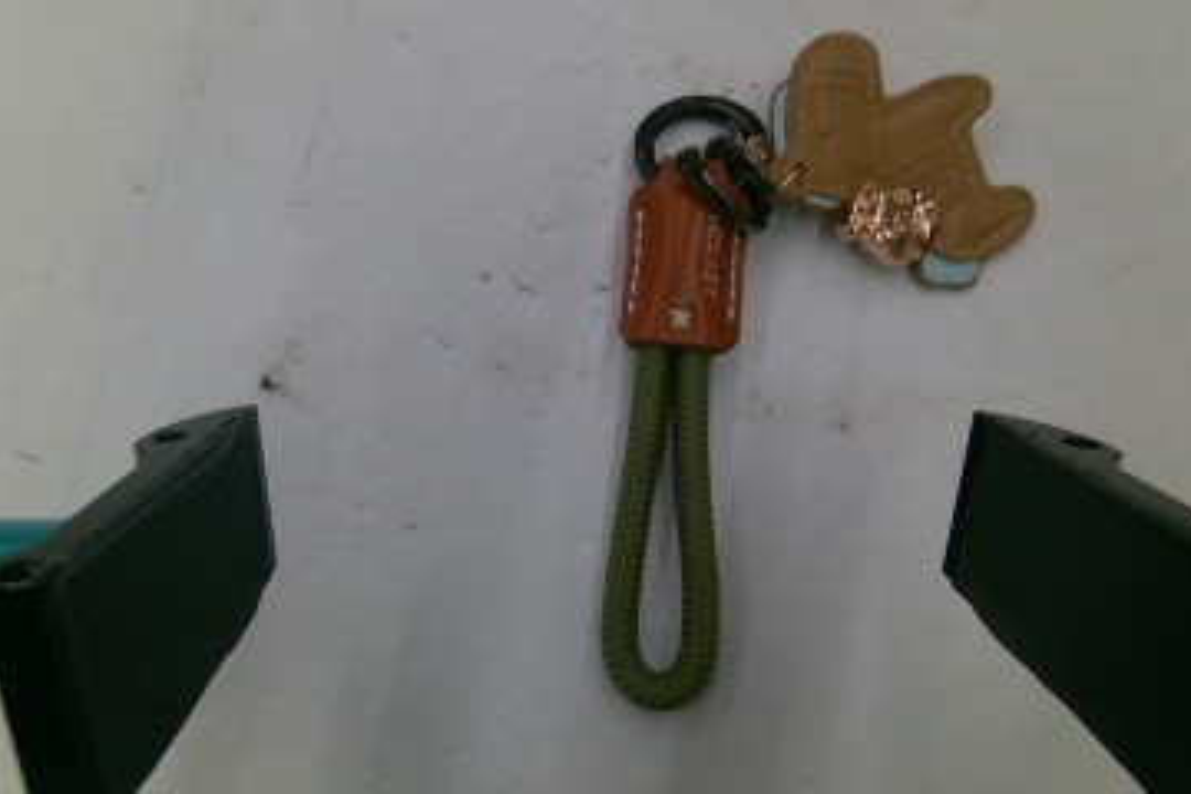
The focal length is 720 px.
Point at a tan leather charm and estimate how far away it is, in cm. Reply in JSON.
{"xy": [858, 140], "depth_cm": 14.2}
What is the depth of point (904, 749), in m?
0.13
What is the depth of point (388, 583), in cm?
14.5
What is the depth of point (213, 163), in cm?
16.7
